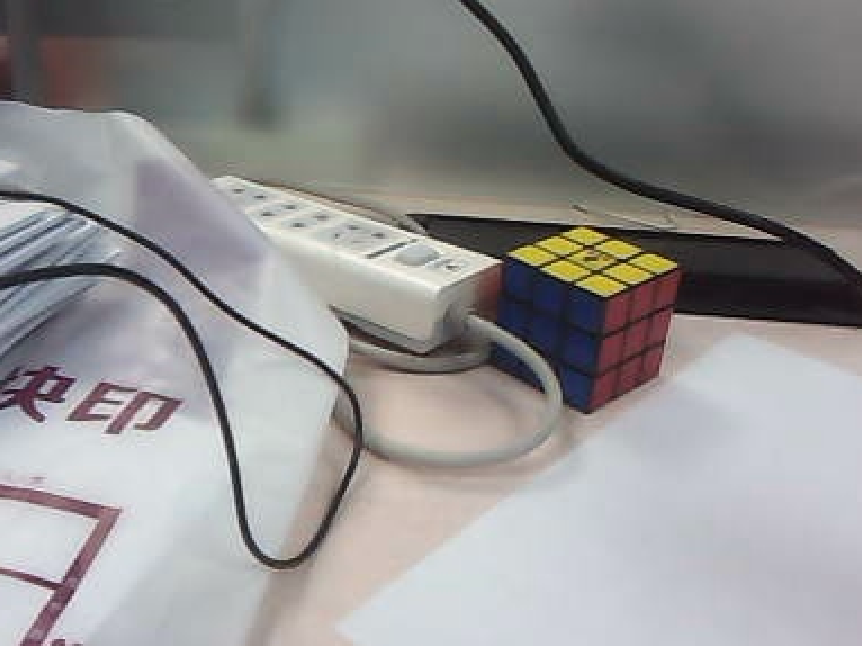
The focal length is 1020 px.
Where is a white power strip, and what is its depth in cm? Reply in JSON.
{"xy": [406, 286], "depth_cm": 46.1}
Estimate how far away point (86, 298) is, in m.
0.445
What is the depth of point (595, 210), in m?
0.675
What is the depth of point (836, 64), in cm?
62.3
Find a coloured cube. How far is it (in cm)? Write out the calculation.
Pixel: (590, 298)
Opposite edges: (500, 299), (664, 338)
Size in pixels = sqrt((664 - 500)**2 + (338 - 299)**2) = 169 px
True size ~ 7.6 cm
Depth = focal length * true size / size in pixels = 1020 * 7.6 / 169 = 45.9 cm
